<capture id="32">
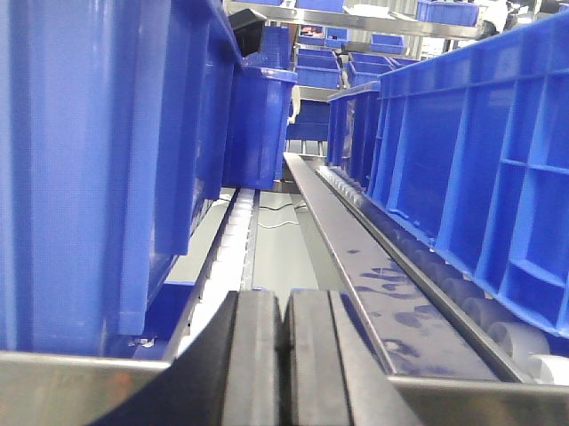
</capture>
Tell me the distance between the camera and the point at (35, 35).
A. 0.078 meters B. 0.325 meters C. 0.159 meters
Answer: C. 0.159 meters
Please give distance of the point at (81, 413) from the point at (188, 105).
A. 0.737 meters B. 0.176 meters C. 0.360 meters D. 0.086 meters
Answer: B. 0.176 meters
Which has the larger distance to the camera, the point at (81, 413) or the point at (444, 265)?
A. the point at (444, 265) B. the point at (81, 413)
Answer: A. the point at (444, 265)
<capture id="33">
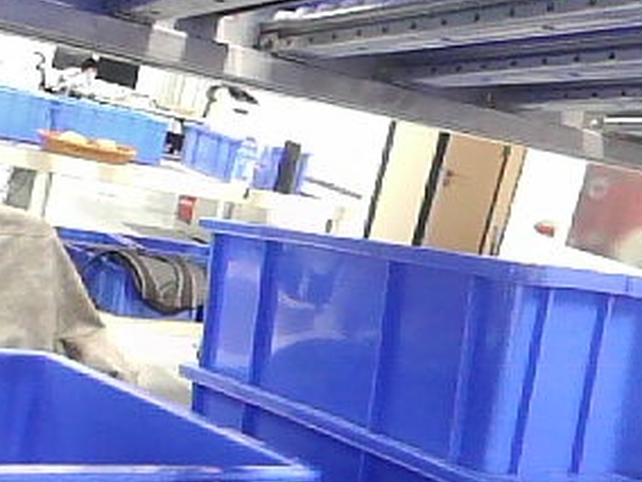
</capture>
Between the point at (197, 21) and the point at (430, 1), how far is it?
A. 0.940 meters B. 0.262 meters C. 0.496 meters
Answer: B. 0.262 meters
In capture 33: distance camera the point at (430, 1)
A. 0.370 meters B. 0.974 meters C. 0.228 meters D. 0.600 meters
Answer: B. 0.974 meters
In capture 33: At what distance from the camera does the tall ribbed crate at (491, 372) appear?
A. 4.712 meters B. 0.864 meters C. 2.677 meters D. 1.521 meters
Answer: B. 0.864 meters
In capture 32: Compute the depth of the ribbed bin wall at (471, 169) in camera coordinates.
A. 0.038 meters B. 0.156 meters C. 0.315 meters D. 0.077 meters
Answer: C. 0.315 meters
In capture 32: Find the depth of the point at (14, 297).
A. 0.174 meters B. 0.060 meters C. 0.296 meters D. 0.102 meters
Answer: A. 0.174 meters
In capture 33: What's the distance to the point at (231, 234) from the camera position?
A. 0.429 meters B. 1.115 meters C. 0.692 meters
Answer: B. 1.115 meters
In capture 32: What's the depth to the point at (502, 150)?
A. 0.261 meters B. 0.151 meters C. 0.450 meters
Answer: A. 0.261 meters
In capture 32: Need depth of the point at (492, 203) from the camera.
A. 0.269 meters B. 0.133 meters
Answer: A. 0.269 meters
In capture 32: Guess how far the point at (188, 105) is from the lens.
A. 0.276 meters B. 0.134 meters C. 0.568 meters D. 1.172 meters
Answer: A. 0.276 meters
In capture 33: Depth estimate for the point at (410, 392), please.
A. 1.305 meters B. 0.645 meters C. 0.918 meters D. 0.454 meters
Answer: C. 0.918 meters
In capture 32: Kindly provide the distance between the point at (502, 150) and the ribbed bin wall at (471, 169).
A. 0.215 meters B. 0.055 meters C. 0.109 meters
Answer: B. 0.055 meters
